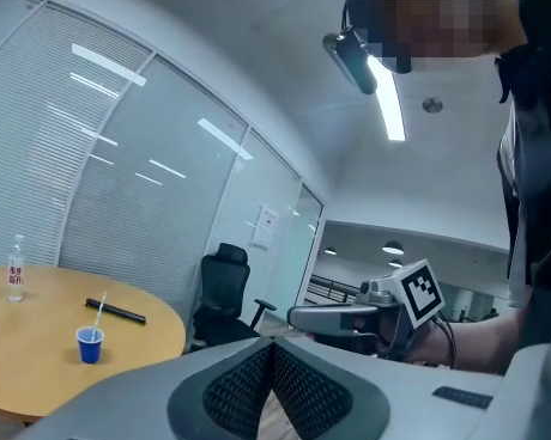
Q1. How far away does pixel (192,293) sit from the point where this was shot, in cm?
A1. 146 cm

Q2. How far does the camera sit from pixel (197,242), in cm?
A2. 149 cm

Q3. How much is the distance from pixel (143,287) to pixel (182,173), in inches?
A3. 38 in

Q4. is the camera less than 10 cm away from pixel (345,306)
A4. no

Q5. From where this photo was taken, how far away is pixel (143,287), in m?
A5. 1.13 m

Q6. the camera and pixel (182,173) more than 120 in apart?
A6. no

